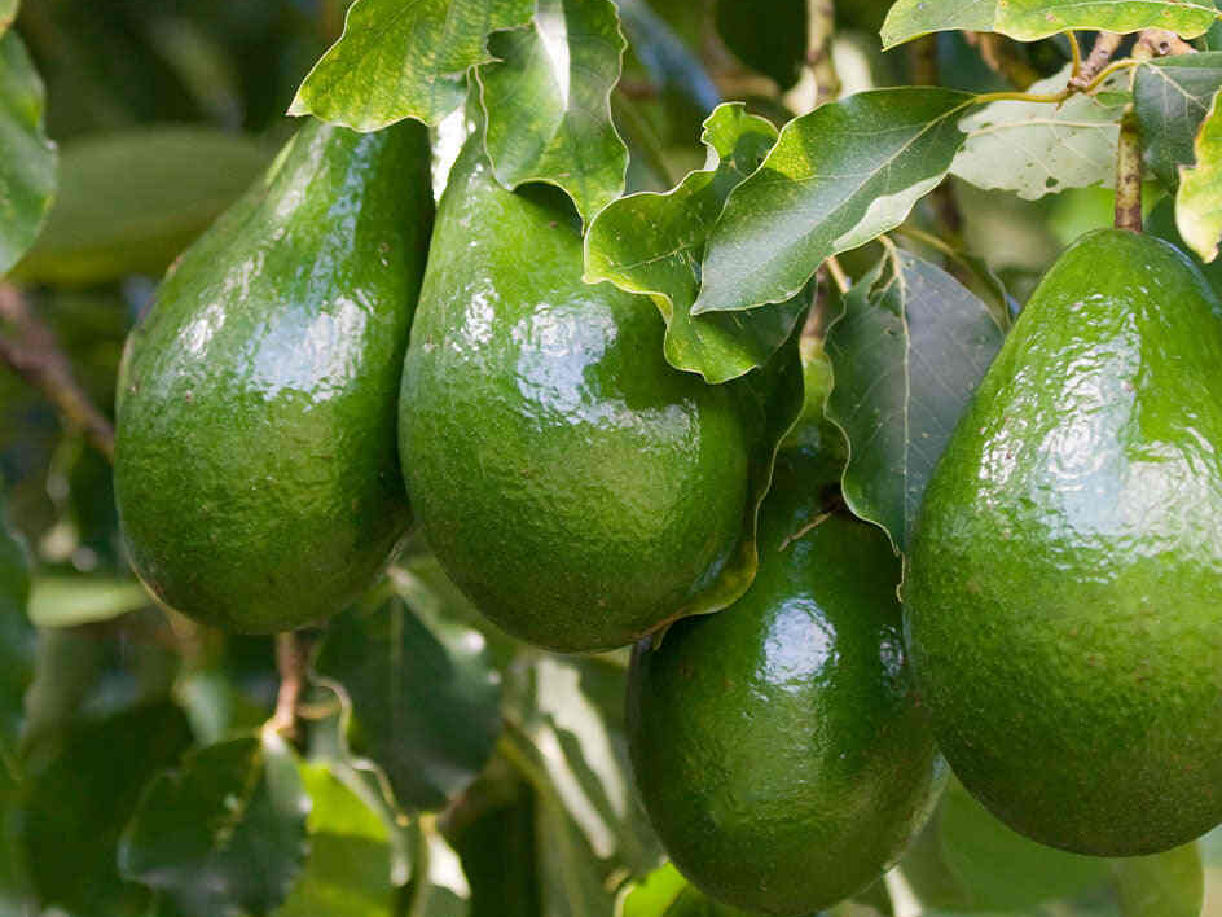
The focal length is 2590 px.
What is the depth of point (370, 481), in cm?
57.0
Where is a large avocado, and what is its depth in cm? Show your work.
Location: (1112, 564)
Endpoints: (1106, 854), (1117, 236)
Apparent size = √((1117 - 1106)² + (854 - 236)²) = 618 px
Actual size ≈ 12.2 cm
Distance from the camera = focal length · actual size / apparent size = 2590 · 12.2 / 618 = 51.1 cm
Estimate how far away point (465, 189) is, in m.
0.571
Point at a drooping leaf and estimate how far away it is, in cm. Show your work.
Location: (902, 381)
Endpoints: (895, 547), (924, 260)
Apparent size = √((924 - 895)² + (547 - 260)²) = 288 px
Actual size ≈ 6.4 cm
Distance from the camera = focal length · actual size / apparent size = 2590 · 6.4 / 288 = 57.6 cm
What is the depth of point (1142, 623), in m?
0.498
